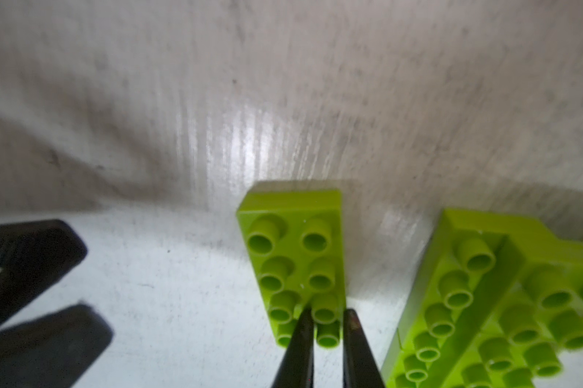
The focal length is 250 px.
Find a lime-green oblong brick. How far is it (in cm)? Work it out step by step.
Pixel: (293, 244)
Opposite edges: (254, 271), (343, 268)
Apparent size = √((343 - 254)² + (271 - 268)²) = 89 px
Physical size ≈ 3.1 cm
Depth = focal length × physical size / apparent size = 250 × 3.1 / 89 = 8.7 cm
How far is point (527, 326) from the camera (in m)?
0.071
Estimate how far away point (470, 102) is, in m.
0.068
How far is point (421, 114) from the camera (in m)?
0.069
